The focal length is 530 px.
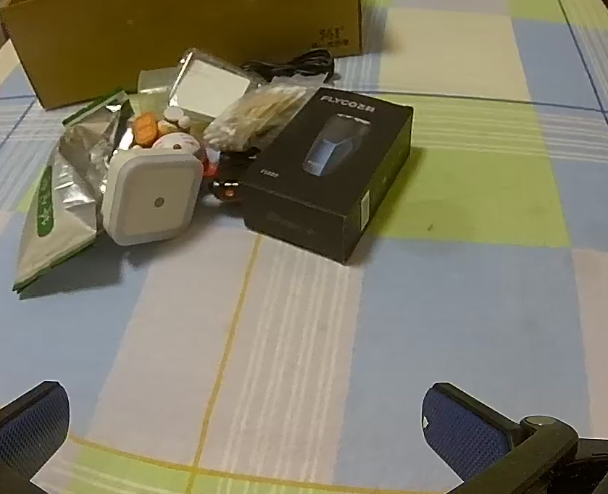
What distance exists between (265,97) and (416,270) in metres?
0.177

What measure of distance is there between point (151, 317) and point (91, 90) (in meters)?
0.283

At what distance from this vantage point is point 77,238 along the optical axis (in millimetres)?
343

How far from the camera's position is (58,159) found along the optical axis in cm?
37.9

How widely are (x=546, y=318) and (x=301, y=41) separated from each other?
337 millimetres

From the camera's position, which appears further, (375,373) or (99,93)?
(99,93)

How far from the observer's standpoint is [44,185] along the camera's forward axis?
1.231 feet

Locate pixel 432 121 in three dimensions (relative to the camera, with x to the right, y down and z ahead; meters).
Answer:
(0.112, -0.107, 0.450)

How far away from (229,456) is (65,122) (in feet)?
1.163

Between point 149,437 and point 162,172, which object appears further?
point 162,172

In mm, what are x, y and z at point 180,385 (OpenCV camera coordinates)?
(-72, 82, 307)

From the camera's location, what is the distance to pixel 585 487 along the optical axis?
0.269 ft

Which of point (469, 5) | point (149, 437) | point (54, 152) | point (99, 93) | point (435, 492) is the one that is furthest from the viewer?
point (469, 5)

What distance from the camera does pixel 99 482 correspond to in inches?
10.61

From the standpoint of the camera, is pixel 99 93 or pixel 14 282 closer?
pixel 14 282

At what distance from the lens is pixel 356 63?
1.679ft

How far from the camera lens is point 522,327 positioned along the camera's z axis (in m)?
0.318

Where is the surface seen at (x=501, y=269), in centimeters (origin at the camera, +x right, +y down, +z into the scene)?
(13.3, 1.4, 34.7)

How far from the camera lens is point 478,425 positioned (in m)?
0.104

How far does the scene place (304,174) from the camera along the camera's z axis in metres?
0.351

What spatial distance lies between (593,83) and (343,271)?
0.349 metres

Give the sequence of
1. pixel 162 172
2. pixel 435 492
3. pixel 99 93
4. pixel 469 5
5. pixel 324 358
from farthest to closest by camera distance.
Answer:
pixel 469 5, pixel 99 93, pixel 162 172, pixel 324 358, pixel 435 492

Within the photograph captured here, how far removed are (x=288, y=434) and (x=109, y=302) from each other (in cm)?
15.3
